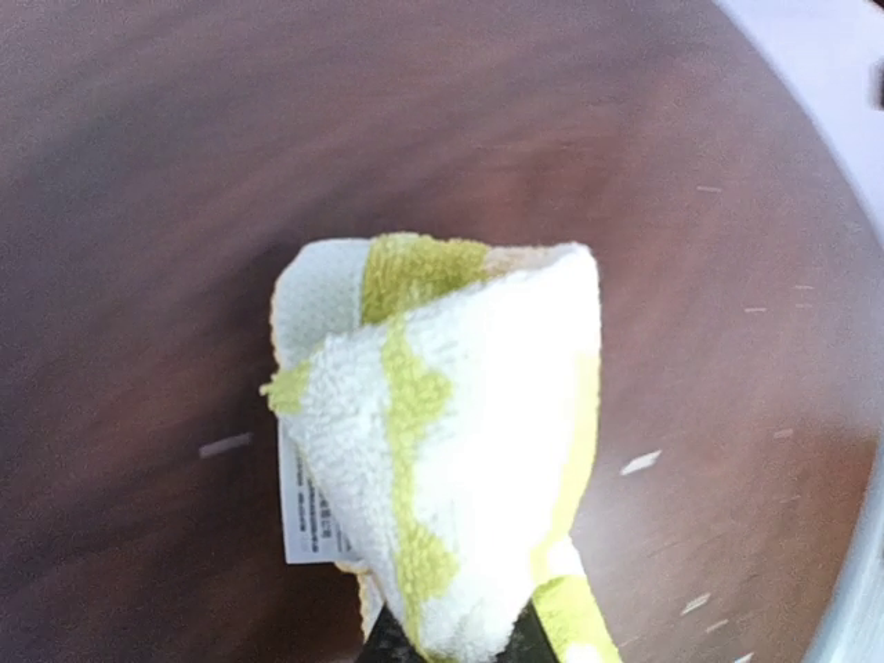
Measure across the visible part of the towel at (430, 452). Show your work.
Actual size: about 4.9 cm
Opposite edges: (302, 459), (595, 443)
Size in the image = sqrt((595 - 302)^2 + (459 - 443)^2) = 293 px
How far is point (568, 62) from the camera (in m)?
0.177
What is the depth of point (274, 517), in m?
0.107
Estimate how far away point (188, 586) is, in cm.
9.5
